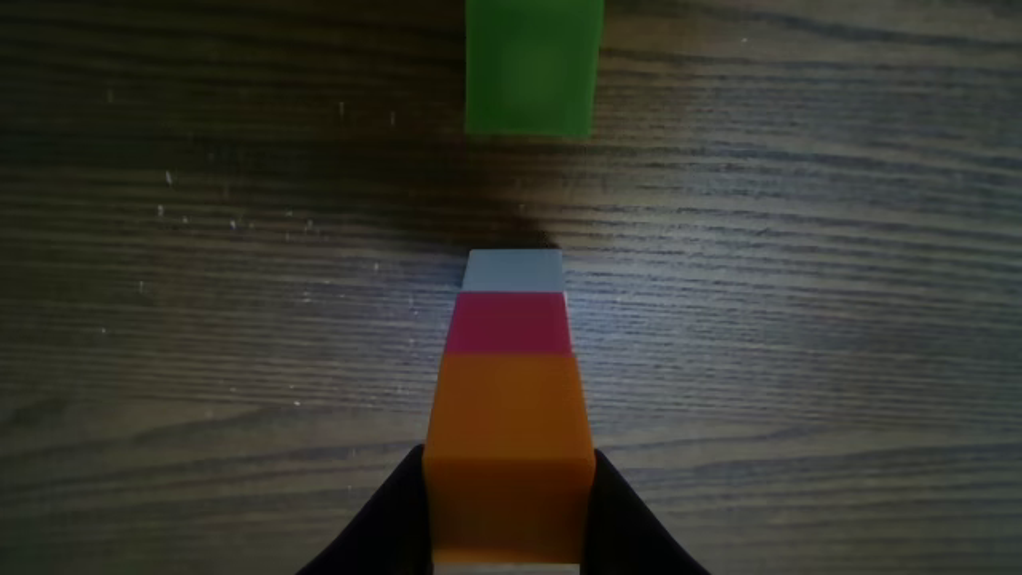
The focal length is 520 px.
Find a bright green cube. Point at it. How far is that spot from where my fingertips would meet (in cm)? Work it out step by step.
Where the fingertips would meet: at (500, 480), depth ≈ 9.6 cm
Bright green cube: at (535, 64), depth ≈ 10.1 cm
Ahead = object depth - fingertip depth = 10.1 - 9.6 = 0.5 cm
Right of the fingertips ≈ 0.7 cm
Down from the fingertips ≈ -8.0 cm
Distance = sqrt(ahead^2 + right^2 + down^2) = sqrt(0.5^2 + 0.7^2 + (-8.0)^2) = 8.0 cm
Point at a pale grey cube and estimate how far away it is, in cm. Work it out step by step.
Position in the image: (514, 273)
Opposite edges: (465, 271), (562, 271)
Size in the image = 562 - 465 = 97 px
Physical size ≈ 2.5 cm
Depth = focal length * physical size / size in the image = 520 * 2.5 / 97 = 13.4 cm
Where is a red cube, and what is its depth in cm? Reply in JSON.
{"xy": [510, 325], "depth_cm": 11.0}
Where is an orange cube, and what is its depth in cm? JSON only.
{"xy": [510, 432], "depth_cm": 8.3}
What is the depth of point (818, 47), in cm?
12.0
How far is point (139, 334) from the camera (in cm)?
16.2
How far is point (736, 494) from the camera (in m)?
0.186
